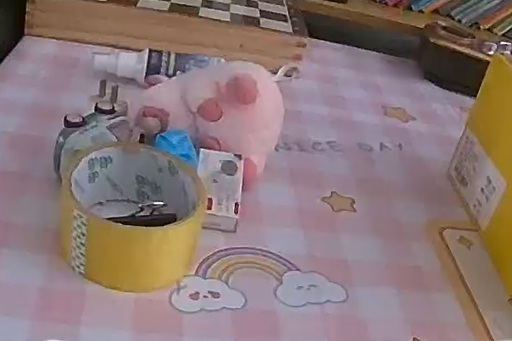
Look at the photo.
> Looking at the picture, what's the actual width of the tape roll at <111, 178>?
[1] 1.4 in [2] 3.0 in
2
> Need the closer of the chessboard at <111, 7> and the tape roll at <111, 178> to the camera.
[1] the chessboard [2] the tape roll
2
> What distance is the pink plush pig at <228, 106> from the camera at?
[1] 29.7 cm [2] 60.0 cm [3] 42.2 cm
3
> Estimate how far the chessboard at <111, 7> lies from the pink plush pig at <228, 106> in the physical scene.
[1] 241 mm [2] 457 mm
1
